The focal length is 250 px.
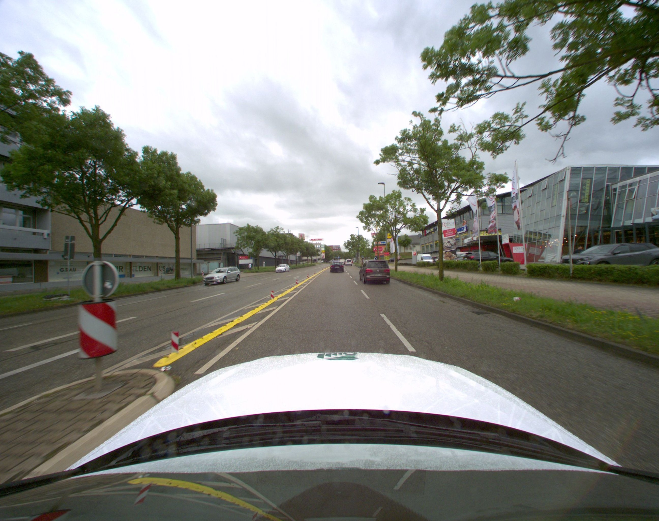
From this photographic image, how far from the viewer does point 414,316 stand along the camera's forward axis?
6.83 meters

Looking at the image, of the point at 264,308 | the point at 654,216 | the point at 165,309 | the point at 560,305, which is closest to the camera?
the point at 560,305

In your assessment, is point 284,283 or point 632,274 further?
point 284,283

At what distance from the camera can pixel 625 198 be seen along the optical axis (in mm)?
23746

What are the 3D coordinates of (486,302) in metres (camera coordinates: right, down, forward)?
(4.87, 1.37, 7.89)

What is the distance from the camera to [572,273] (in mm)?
11984

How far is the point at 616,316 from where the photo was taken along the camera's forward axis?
482 cm

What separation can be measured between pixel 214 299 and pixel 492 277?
15561mm

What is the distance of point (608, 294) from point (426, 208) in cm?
1680

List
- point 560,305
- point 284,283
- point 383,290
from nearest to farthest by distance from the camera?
point 560,305 < point 383,290 < point 284,283

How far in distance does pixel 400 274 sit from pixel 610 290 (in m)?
12.3

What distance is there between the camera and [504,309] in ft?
22.7

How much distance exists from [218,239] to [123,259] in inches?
1088

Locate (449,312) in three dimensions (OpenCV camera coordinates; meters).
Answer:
(3.39, 1.54, 7.28)

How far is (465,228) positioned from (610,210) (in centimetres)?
2631

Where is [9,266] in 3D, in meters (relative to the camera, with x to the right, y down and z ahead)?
(-32.12, 0.70, 24.36)

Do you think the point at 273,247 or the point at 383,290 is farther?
the point at 273,247

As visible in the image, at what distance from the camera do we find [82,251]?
92.6ft

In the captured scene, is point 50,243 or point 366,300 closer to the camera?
point 366,300

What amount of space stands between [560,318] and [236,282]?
72.7 ft

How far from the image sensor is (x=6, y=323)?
27.9ft

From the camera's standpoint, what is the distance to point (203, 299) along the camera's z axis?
11.8 metres

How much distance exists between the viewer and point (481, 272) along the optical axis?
19.0m
